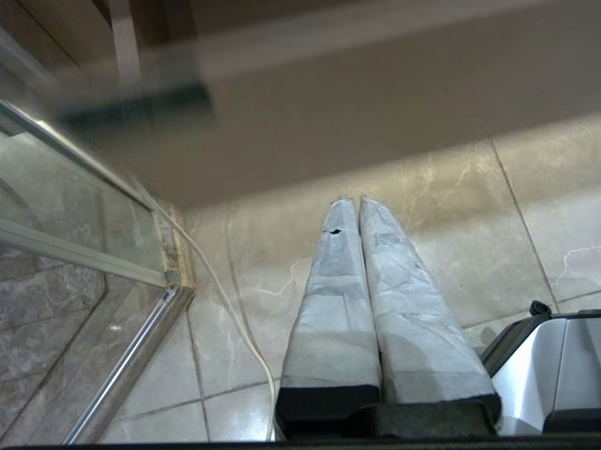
(1) How far is point (x=0, y=320) from me, looking through this camera? (in meters) Number only.
Solution: 0.588
(2) Between point (x=184, y=344) and point (x=471, y=192), what's the distance? (in meters) Number only.
Solution: 0.484
(3) What distance is point (x=220, y=310) from the camera at? (in meters) Number only.
Solution: 0.596
(4) Distance of point (x=183, y=355) from the lens? (in meters) Number only.
Solution: 0.581
(5) Measure the straight-line distance from point (x=220, y=310) to point (x=91, y=330). (in meters) Number only.
Solution: 0.179
(6) Which has the larger depth value, point (x=81, y=178) or point (x=91, y=330)?
Solution: point (x=91, y=330)
(7) distance camera point (x=184, y=344)
(in meters) Number only.
Solution: 0.585
(8) If you measured straight from point (x=183, y=355) to point (x=0, y=320) with a ruler, what would you get? (in meters) Number only.
Solution: 0.261
